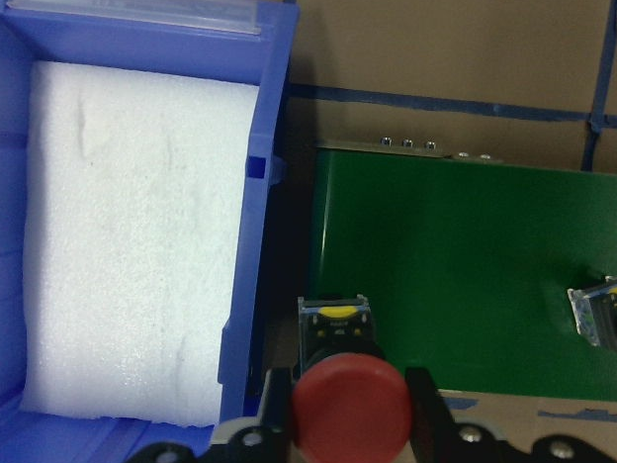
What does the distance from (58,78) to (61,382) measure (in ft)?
0.73

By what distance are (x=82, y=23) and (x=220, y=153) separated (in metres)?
0.12

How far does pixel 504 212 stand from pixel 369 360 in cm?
19.4

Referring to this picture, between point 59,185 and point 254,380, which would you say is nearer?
point 254,380

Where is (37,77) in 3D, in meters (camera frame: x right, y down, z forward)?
(-0.191, -0.108, 0.324)

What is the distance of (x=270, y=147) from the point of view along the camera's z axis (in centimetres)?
22.1

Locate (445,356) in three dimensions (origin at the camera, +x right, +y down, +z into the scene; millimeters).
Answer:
(90, 82, 299)

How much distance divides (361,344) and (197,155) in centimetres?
21.4

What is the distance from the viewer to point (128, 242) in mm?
333

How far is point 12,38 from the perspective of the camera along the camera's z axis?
301 millimetres

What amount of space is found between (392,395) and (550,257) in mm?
211

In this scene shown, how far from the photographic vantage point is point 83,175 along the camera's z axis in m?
0.33

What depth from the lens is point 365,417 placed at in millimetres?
137

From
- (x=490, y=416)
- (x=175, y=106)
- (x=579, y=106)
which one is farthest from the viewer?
(x=490, y=416)

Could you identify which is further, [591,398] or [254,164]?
[591,398]

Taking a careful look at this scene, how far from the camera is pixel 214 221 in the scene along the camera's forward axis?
1.085ft

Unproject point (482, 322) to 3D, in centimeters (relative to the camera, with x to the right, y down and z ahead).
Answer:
(11.3, 5.9, 29.8)

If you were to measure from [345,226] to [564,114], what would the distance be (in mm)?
204

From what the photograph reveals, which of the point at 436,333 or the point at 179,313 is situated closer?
the point at 436,333

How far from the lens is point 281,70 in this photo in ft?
0.83

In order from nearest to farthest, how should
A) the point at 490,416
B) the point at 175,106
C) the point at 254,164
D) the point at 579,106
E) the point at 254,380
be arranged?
the point at 254,164 → the point at 254,380 → the point at 175,106 → the point at 579,106 → the point at 490,416

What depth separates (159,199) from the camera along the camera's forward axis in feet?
1.08

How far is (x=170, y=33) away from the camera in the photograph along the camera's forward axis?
0.28 metres
